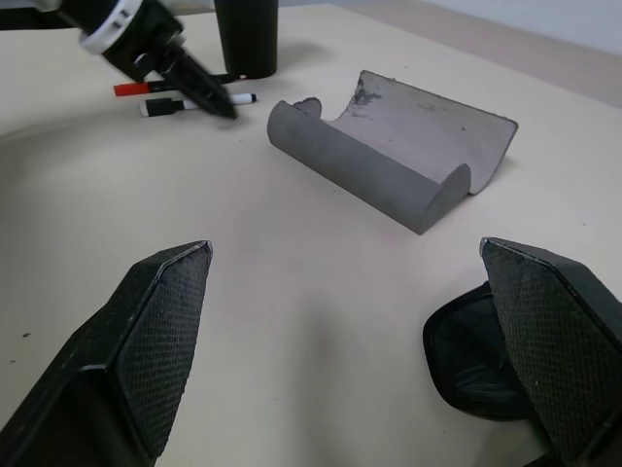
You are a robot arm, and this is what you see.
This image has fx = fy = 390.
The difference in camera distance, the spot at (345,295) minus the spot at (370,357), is 0.026 m.
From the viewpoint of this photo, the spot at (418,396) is 0.152 m away.
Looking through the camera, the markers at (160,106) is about 0.343 m away.
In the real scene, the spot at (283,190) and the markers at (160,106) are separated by 0.164 m, point to point.
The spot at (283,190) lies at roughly 0.262 m from the camera.
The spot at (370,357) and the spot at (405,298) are 0.039 m apart.
